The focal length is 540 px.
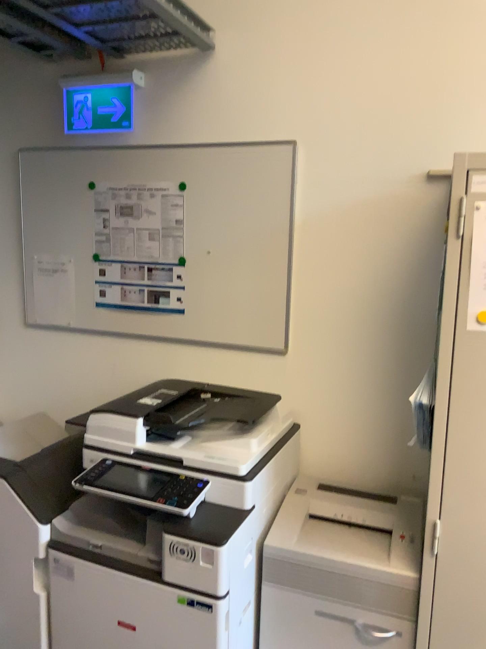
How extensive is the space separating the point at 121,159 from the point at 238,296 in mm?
709

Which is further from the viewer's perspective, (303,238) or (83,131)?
(83,131)

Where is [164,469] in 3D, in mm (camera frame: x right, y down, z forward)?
(-231, 452, 1608)

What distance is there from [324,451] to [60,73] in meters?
1.80

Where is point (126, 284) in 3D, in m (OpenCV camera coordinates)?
(-0.46, -0.13, 2.17)

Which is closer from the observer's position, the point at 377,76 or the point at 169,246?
the point at 377,76

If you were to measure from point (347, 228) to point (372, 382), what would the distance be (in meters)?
0.55

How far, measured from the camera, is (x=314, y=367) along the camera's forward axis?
196cm

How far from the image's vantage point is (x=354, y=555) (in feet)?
4.91

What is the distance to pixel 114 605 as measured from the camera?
154 cm

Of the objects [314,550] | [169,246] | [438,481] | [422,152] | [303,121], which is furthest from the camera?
[169,246]

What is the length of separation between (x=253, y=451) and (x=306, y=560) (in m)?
0.34

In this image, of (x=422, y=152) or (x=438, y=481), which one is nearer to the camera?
(x=438, y=481)

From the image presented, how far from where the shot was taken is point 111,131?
6.84 ft

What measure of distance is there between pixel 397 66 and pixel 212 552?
1.55 meters

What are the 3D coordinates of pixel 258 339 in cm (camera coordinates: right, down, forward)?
(6, 8, 201)

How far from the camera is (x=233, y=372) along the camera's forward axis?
6.82 feet

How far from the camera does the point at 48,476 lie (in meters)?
1.72

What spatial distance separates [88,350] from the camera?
2.30m

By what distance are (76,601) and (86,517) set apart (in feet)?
0.78

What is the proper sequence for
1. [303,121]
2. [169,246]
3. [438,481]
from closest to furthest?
[438,481], [303,121], [169,246]

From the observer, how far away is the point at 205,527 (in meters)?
1.42

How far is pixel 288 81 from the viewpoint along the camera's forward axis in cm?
184
